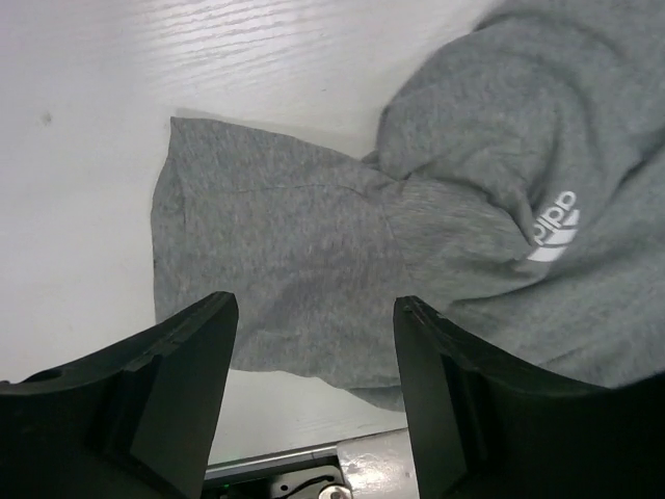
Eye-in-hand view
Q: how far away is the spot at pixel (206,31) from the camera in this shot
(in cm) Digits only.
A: 24
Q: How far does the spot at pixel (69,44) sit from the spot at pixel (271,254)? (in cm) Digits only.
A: 17
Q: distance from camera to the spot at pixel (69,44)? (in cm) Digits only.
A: 24
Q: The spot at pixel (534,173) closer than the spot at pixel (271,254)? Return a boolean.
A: true
